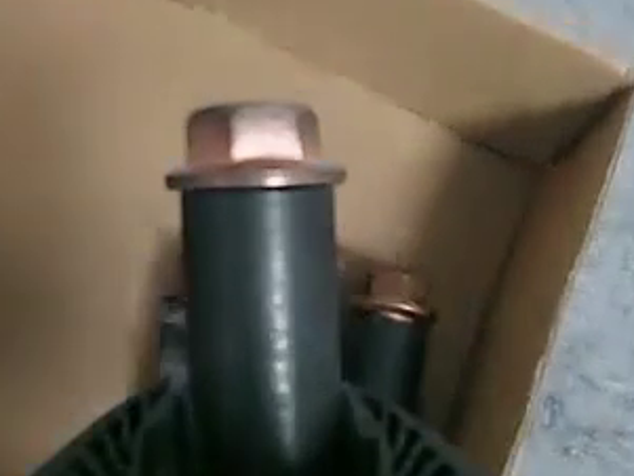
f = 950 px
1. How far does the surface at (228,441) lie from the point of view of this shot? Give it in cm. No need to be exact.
12 centimeters
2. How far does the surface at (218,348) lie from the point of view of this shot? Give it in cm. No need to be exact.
12 centimeters
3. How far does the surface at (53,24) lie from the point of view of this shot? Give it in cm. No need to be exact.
25 centimeters
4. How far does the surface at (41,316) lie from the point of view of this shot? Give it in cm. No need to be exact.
22 centimeters
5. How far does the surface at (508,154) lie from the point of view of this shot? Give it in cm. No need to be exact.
25 centimeters
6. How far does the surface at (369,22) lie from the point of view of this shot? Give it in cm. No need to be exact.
23 centimeters
